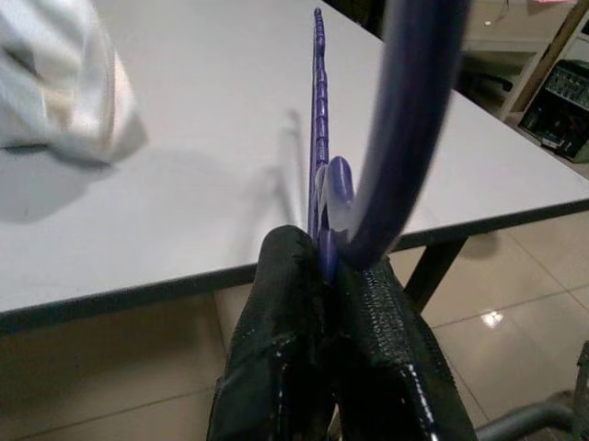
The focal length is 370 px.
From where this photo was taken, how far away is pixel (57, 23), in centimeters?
19.7 cm
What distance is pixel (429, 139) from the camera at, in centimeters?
5.4 cm
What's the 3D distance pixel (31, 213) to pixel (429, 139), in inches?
8.6 in
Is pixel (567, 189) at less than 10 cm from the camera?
No
